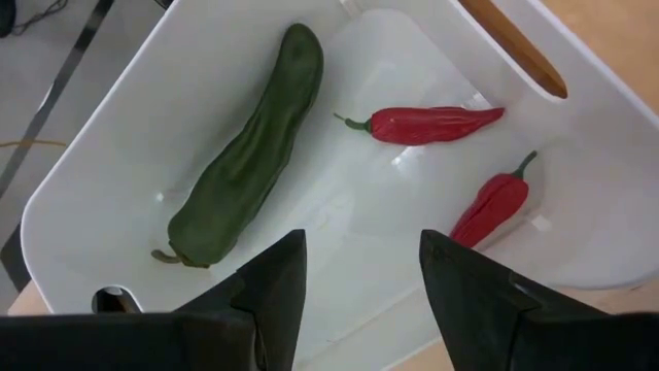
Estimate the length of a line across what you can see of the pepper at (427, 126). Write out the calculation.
Real size ≈ 6.3 cm
Opposite edges: (348, 126), (484, 126)
Size in the image = 484 − 348 = 136 px
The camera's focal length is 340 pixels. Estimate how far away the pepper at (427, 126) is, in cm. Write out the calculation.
Distance = focal length × real size ÷ size in the image = 340 × 6.3 ÷ 136 = 15.8 cm
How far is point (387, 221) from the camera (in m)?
0.17
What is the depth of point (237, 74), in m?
0.14
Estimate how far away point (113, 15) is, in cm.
133.6
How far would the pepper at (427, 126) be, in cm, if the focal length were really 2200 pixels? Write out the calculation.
Distance = focal length × real size ÷ size in the image = 2200 × 6.3 ÷ 136 = 101.9 cm
